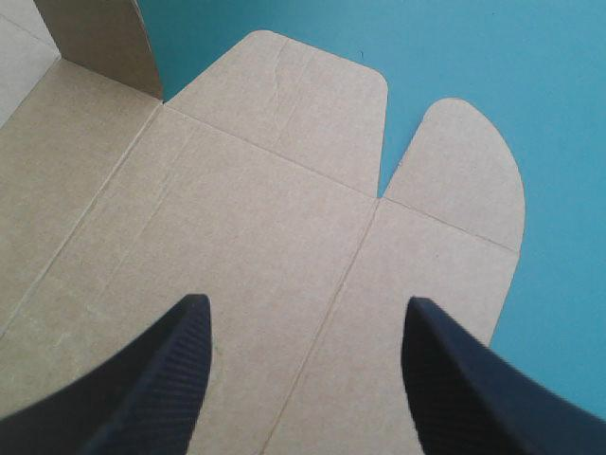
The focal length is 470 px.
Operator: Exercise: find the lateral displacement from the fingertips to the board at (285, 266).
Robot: left: 0.5 in
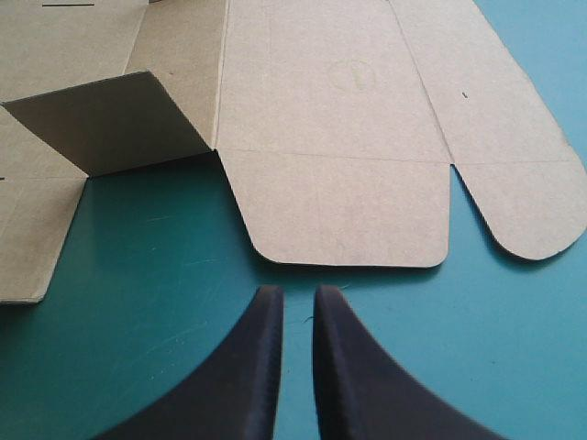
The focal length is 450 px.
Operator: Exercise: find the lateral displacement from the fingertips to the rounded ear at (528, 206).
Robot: right: 6.4 in
